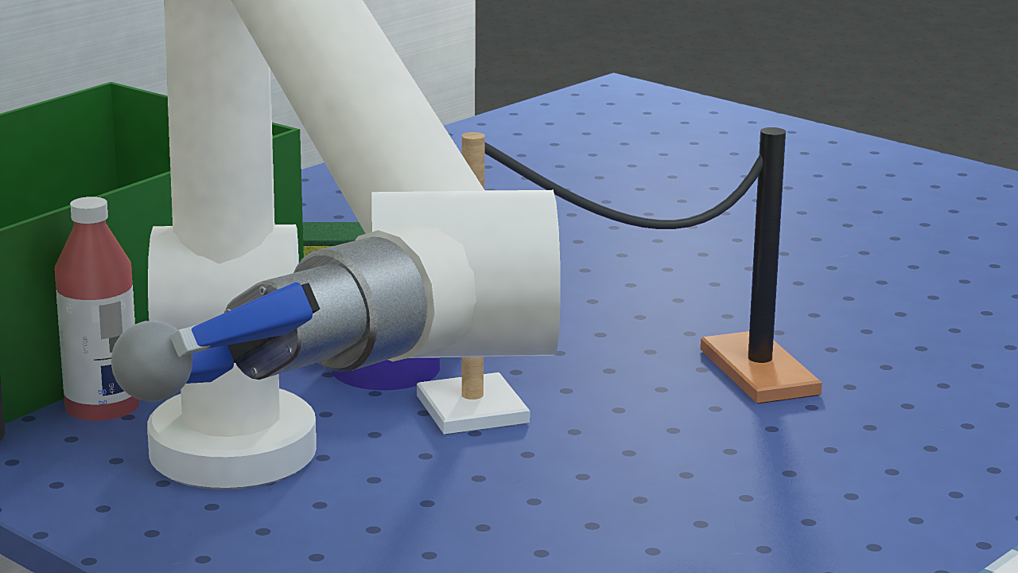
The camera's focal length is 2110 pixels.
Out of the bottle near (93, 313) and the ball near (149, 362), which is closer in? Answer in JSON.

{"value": "ball"}

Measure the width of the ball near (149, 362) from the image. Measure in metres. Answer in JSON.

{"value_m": 0.04}

